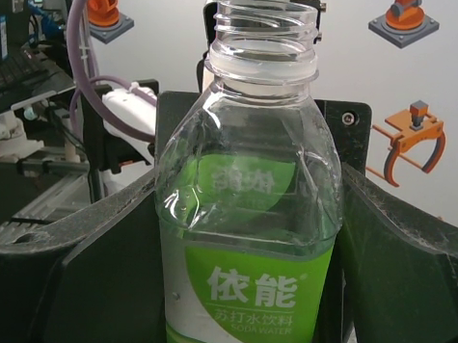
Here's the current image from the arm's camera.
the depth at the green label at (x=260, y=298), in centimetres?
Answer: roughly 11.2 centimeters
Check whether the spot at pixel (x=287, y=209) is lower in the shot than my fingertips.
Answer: yes
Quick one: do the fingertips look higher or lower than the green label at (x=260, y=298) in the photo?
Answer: higher
